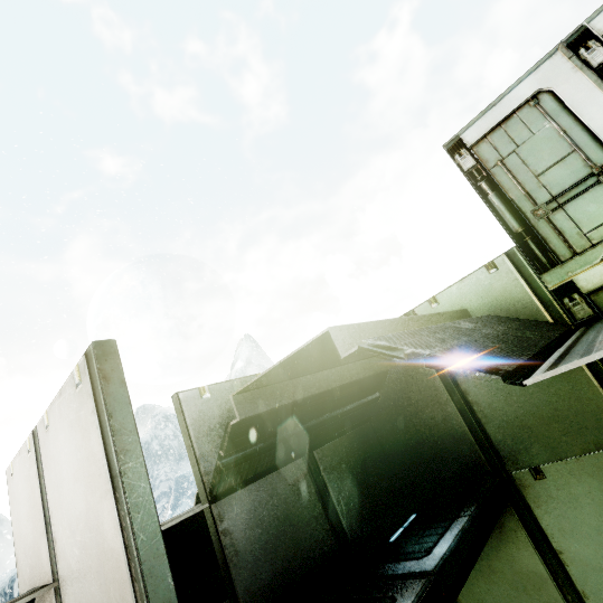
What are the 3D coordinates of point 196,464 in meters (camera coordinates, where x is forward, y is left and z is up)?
(4.25, 1.24, -1.92)

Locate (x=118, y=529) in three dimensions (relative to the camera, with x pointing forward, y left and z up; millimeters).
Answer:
(2165, 1093, -1359)

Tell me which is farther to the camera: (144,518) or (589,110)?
(589,110)

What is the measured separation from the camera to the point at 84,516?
2560mm

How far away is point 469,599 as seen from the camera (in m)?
5.60

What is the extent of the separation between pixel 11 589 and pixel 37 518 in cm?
2816

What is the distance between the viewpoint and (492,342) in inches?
115

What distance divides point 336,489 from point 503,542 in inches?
98.1

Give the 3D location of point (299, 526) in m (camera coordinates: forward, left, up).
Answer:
(4.68, 0.03, -2.89)

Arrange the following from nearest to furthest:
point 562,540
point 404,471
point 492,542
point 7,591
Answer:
point 562,540, point 492,542, point 404,471, point 7,591

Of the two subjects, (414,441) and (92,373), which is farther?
(414,441)

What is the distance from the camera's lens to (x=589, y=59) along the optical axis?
4.43 m

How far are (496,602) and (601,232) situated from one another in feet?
17.7

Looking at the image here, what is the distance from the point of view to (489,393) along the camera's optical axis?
209 inches

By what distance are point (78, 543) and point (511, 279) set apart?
18.3 feet

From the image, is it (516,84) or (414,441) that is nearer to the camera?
(516,84)

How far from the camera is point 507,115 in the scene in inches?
198

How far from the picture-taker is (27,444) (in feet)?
12.1

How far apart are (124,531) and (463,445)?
5.01 metres

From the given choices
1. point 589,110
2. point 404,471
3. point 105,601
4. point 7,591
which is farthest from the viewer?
point 7,591

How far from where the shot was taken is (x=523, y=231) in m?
4.99

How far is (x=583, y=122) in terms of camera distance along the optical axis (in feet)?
14.7

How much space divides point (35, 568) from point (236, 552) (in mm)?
1947
